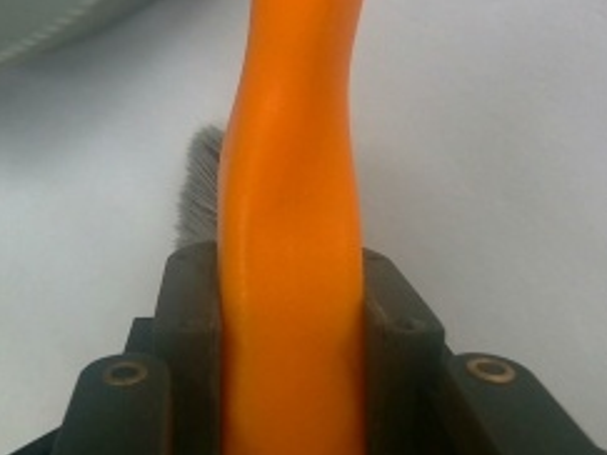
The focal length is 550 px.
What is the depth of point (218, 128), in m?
0.143
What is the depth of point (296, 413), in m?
0.072
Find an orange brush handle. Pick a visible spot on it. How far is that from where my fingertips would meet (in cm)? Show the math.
Where the fingertips would meet: at (276, 326), depth ≈ 11.2 cm
Orange brush handle: at (291, 271), depth ≈ 6.8 cm
Ahead = object depth − fingertip depth = 6.8 − 11.2 = -4.4 cm
Right of the fingertips ≈ -0.2 cm
Down from the fingertips ≈ -0.9 cm
Distance = √(ahead² + right² + down²) = √((-4.4)² + (-0.2)² + (-0.9)²) = 4.5 cm
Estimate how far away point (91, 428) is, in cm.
6.0
